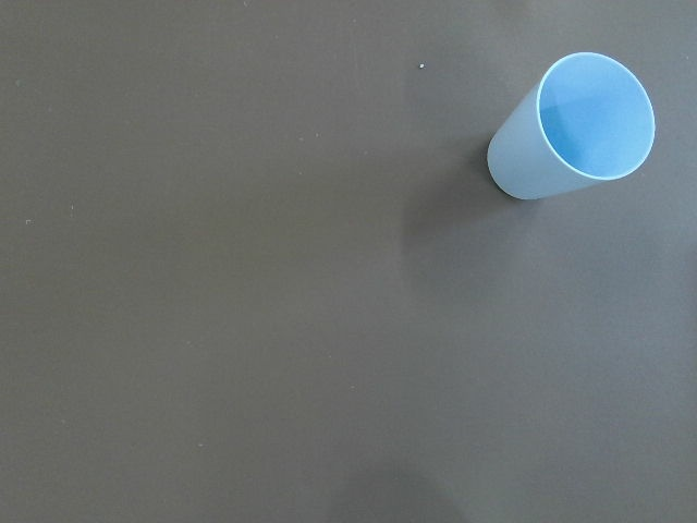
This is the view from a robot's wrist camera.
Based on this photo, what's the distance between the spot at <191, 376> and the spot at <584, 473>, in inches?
~10.6 in

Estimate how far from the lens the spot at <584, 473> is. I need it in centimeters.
34.4 cm.

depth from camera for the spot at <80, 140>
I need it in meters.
Close to 0.309 m.

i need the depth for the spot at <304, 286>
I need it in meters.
The camera is 0.324 m from the spot at <304, 286>.

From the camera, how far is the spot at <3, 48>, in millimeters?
Looks like 308 mm.

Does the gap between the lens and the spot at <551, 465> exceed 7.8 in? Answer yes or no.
yes

